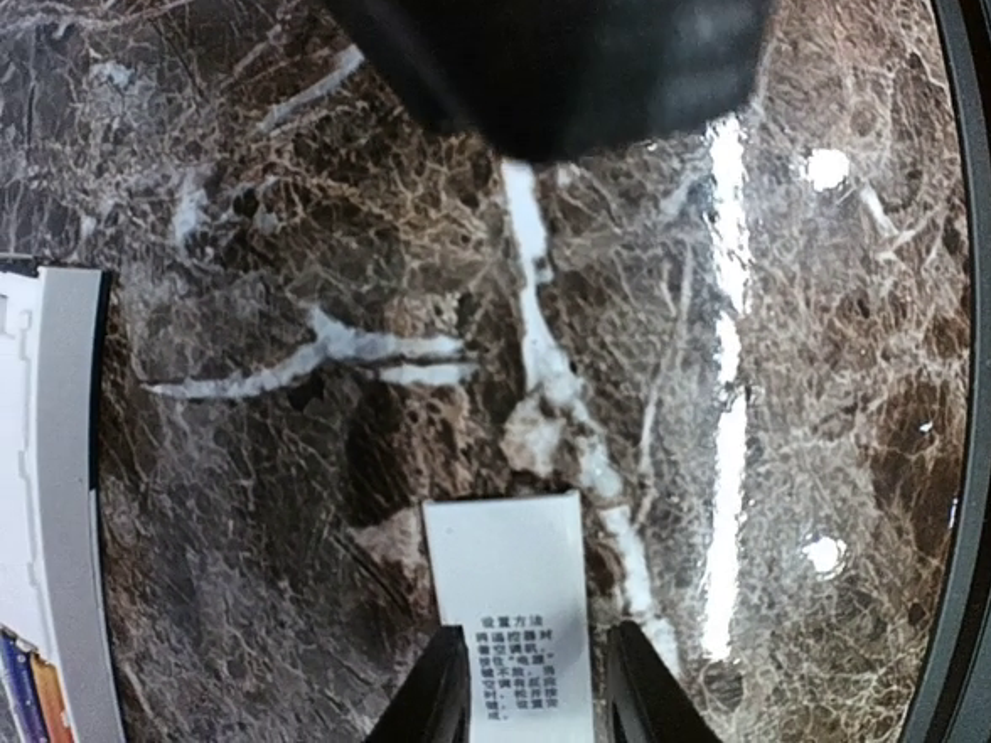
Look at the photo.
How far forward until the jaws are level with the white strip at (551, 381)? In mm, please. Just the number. 30
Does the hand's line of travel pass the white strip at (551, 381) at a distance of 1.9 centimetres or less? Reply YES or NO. NO
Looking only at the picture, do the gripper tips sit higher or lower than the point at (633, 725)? higher
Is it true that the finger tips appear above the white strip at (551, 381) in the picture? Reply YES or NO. NO
